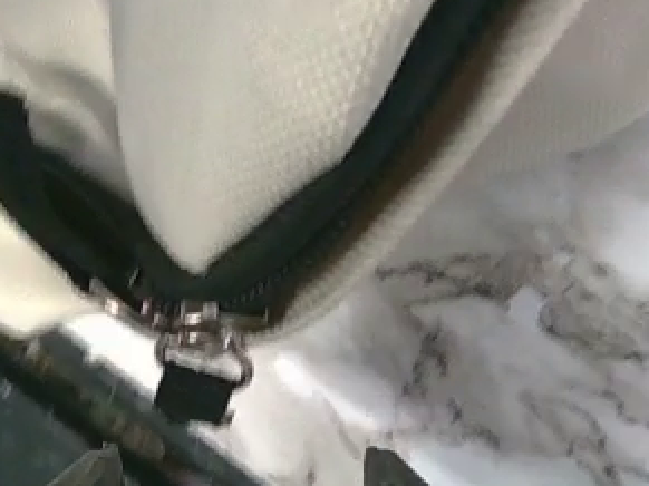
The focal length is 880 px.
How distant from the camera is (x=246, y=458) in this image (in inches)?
7.63

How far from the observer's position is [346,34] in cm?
6.5

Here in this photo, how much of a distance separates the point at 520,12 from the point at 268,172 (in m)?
0.024

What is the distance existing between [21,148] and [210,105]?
54 millimetres

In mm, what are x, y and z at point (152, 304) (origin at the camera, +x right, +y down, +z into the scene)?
(-21, 7, 104)

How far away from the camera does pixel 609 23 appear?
4.88 inches

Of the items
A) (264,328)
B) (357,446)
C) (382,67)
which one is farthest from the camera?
(357,446)

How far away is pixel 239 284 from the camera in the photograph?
0.297 ft

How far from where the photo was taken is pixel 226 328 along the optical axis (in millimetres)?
98

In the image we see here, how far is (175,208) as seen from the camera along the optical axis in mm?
95

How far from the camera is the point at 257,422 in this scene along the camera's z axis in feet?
0.620

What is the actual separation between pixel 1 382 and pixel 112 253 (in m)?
0.135

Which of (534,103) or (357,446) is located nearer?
(534,103)

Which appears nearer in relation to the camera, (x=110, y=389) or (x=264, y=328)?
(x=264, y=328)

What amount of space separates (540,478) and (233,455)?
70 mm

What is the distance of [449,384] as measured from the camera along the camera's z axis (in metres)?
0.164

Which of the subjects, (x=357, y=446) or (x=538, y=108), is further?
(x=357, y=446)

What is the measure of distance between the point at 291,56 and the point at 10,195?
6.7 cm

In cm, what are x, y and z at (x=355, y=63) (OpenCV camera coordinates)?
(0.2, -1.3, 6.5)

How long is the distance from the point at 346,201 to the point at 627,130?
0.076 metres

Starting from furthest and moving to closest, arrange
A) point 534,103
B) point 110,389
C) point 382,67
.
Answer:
point 110,389
point 534,103
point 382,67

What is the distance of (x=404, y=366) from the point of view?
0.549ft

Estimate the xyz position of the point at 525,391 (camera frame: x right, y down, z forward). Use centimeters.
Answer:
(3.6, 2.7, 15.7)
